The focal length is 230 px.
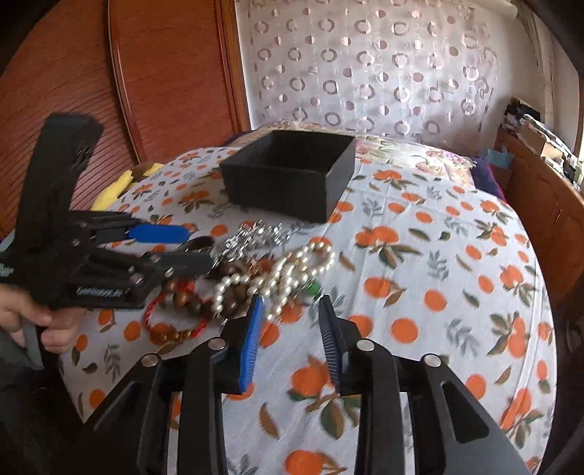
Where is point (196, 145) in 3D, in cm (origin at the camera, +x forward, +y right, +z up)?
(103.7, -50.0, 53.7)

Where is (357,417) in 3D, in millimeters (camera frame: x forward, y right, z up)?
(101, 40, -102)

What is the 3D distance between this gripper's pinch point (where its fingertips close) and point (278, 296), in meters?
0.028

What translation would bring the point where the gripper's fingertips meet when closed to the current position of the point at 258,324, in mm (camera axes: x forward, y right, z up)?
(-27, -17, -1)

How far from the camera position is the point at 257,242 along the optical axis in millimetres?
207

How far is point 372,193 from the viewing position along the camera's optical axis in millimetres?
263

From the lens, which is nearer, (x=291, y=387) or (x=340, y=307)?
(x=291, y=387)

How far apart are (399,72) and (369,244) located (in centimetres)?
199.5

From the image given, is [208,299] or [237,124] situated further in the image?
[237,124]

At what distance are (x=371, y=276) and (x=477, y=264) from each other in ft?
0.395

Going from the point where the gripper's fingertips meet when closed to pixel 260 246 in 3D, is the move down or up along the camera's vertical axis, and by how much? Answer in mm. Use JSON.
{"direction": "up", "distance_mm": 37}

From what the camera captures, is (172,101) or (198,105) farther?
(198,105)

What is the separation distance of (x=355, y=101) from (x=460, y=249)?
199.9 centimetres

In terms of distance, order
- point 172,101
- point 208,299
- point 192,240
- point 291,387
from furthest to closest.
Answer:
point 172,101 > point 192,240 > point 208,299 > point 291,387

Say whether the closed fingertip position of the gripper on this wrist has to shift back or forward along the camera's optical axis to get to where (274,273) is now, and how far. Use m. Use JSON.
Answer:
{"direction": "forward", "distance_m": 0.037}

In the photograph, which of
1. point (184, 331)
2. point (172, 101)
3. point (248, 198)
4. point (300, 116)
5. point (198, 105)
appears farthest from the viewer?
point (300, 116)

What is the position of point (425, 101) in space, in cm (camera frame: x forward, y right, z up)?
(136.2, 115.0, 123.4)

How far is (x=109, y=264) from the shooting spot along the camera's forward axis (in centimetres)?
10.1

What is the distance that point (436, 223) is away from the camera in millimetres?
214

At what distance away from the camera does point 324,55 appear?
1427 mm

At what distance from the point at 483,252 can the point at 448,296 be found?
8.8cm

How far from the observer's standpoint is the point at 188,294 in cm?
16.5

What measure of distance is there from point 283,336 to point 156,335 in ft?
0.343

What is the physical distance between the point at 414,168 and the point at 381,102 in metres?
1.157

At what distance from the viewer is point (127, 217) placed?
6.71 inches

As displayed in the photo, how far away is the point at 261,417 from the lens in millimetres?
106

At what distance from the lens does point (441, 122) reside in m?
1.405
